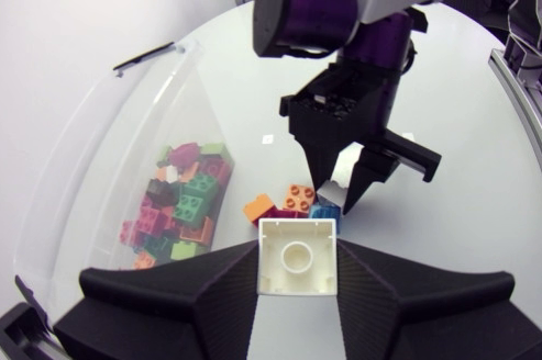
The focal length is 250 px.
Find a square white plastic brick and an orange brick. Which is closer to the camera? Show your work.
Square white plastic brick: pixel (298, 240), depth ≈ 10.4 cm
Orange brick: pixel (300, 193), depth ≈ 27.6 cm
Compare the depths: 10.4 < 27.6
Answer: square white plastic brick
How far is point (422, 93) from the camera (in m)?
0.344
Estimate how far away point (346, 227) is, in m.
0.265
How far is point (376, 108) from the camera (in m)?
0.177
